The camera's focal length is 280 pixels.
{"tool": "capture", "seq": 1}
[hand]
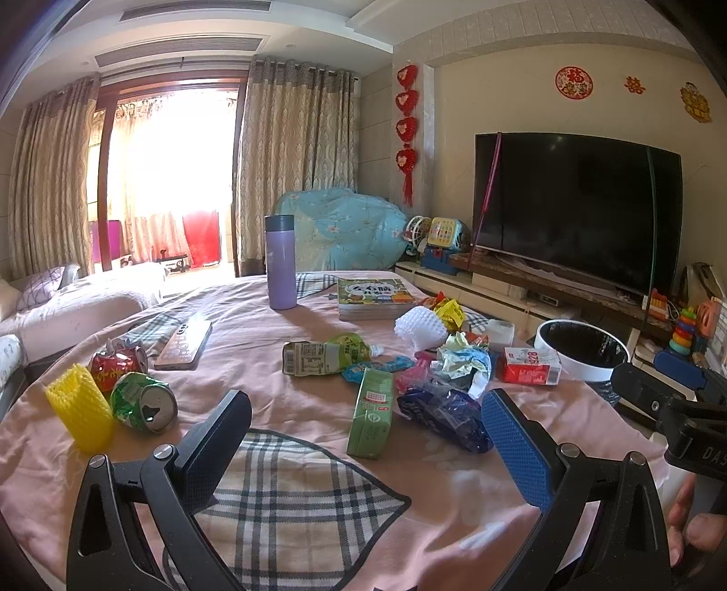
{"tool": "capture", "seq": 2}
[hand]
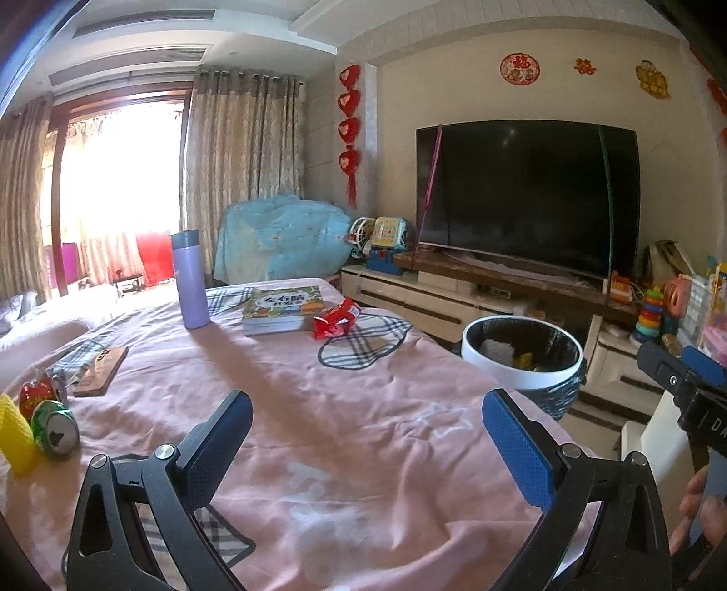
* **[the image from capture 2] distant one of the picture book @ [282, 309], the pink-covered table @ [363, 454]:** the picture book
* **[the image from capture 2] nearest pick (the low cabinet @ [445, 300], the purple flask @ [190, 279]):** the purple flask
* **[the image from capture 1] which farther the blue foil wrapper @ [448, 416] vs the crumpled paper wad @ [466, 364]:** the crumpled paper wad
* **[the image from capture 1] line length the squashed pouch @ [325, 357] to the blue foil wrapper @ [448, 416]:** 18.7 cm
